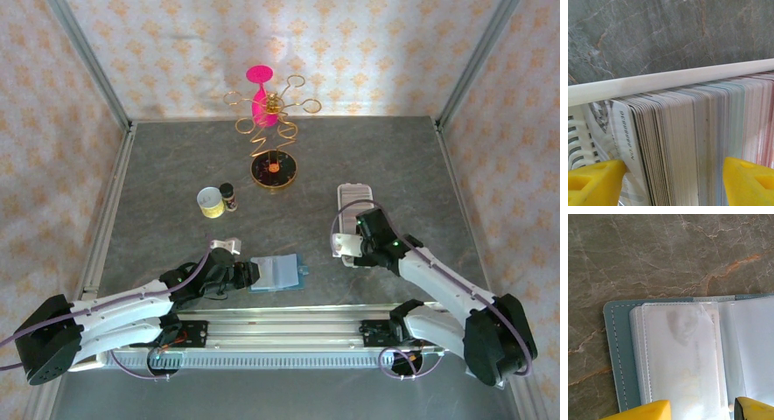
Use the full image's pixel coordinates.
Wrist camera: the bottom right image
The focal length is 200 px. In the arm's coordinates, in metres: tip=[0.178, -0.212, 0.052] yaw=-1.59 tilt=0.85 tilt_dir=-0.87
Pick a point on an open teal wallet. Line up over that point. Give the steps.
Open teal wallet: pixel (619, 358)
Going straight down, the gripper lands at: (668, 396)
Gap right in the image ≈ -0.026 m
Gap up in the image ≈ 0.022 m
Image right, in the arm's axes = (cos(yaw), sin(yaw)) = (cos(-1.59), sin(-1.59)) = (-0.019, -1.000)
Image up, in the arm's axes = (-sin(yaw), cos(yaw)) = (1.000, -0.019)
Move = gap right × image right + gap up × image up = -0.026 × (-0.019, -1.000) + 0.022 × (1.000, -0.019) = (0.022, 0.026) m
Target = tip + move = (0.178, -0.212) + (0.022, 0.026) = (0.200, -0.186) m
Distance to move = √(0.022² + 0.026²) = 0.034 m
Lined up already (within 0.02 m)? 0.034 ≥ 0.02, so no
